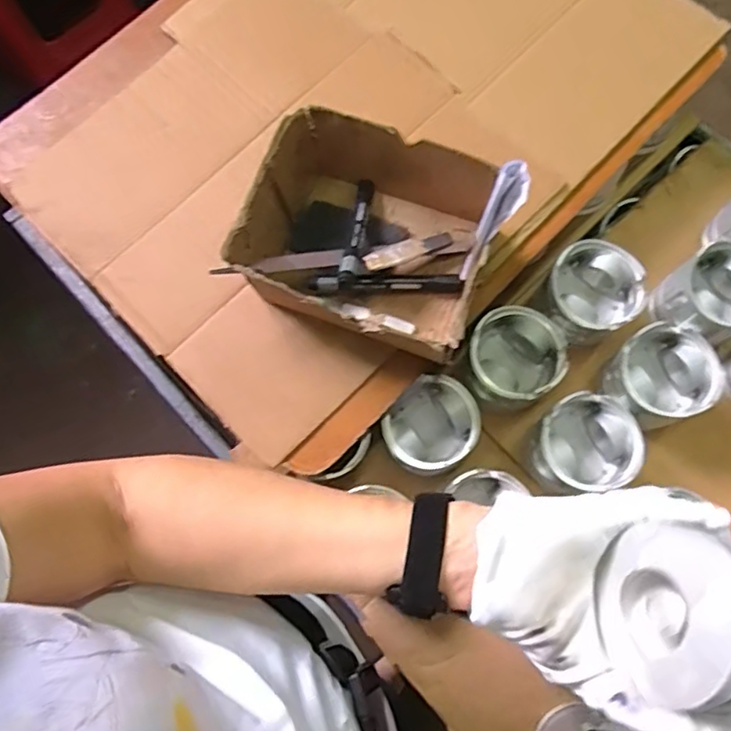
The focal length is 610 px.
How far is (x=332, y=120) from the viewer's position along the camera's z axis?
55.3 cm

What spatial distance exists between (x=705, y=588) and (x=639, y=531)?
0.146 feet

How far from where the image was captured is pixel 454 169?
555 millimetres

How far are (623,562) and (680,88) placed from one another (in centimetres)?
53.4

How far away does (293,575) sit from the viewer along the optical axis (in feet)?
1.125

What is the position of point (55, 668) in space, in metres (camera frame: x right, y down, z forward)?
(-0.112, 0.110, 0.220)

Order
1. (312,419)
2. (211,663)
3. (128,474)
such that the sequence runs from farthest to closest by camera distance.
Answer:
(312,419) > (128,474) > (211,663)

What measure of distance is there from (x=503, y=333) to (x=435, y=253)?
0.122m

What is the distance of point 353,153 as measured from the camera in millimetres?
586

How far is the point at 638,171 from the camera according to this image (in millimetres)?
722

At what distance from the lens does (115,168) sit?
666 mm

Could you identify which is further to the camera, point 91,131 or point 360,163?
point 91,131

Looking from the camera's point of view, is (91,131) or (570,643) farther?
(91,131)

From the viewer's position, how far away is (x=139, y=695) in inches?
9.18

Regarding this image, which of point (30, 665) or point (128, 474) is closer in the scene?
point (30, 665)

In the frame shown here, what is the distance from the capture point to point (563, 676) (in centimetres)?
33.8

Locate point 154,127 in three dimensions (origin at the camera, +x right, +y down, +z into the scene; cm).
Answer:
(-23.3, -26.3, 67.6)

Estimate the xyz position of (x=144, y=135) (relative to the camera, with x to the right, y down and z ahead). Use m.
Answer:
(-0.243, -0.253, 0.672)

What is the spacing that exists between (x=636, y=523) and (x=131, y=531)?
0.284 m

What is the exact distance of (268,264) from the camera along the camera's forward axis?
0.545 metres

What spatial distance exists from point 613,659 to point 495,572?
84mm

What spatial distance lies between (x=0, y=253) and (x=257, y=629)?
148.2cm

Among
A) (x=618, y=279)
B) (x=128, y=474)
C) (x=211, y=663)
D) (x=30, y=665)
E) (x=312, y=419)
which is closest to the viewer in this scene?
(x=30, y=665)
